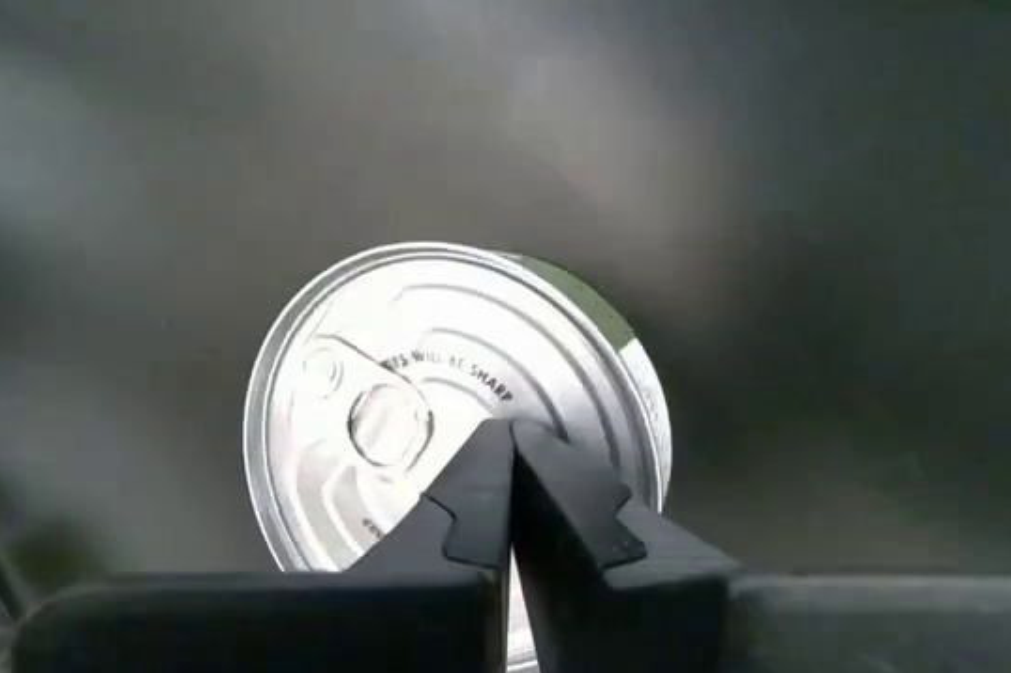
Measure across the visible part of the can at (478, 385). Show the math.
Real size ≈ 8.8 cm
Endpoints: (245, 430), (645, 354)
Apparent size = √((645 - 245)² + (430 - 354)²) = 407 px
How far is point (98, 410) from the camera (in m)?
0.20
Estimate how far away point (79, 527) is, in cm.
21.1
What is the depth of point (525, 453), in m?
0.09
